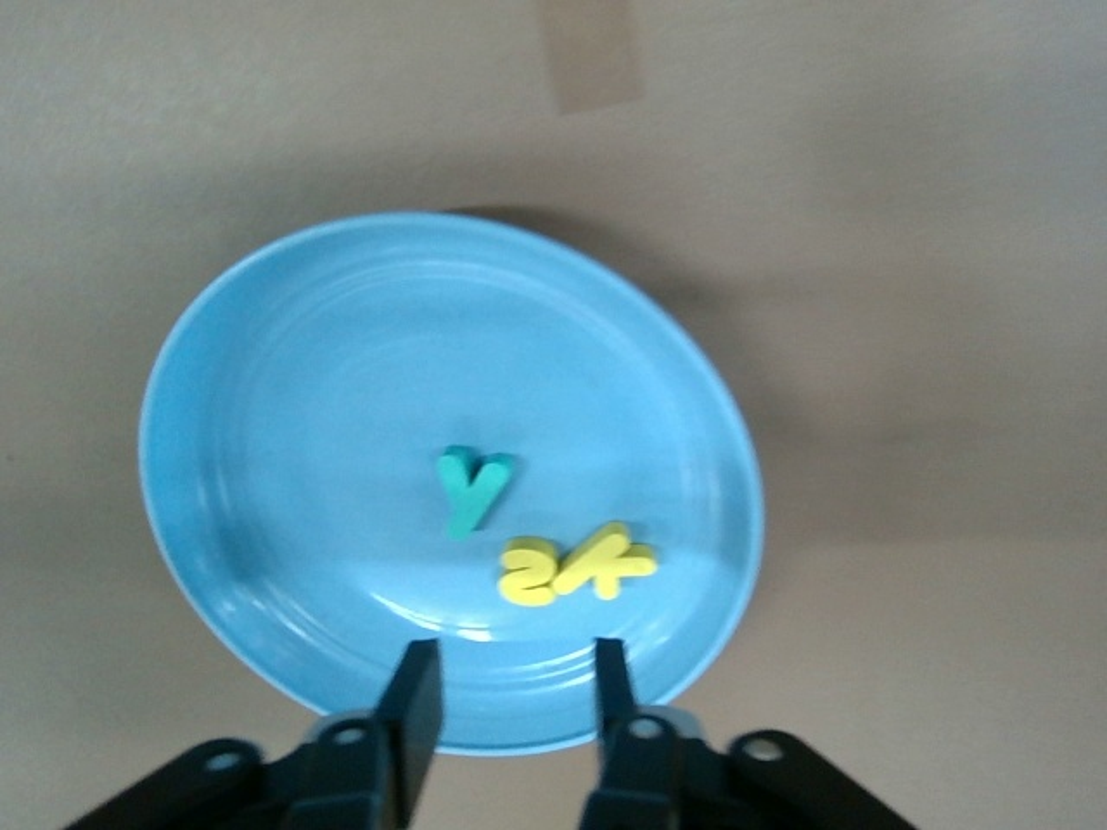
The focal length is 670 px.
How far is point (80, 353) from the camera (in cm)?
22.7
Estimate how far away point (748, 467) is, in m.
0.193
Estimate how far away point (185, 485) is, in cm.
21.9
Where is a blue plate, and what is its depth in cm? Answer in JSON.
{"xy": [371, 344], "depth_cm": 21.0}
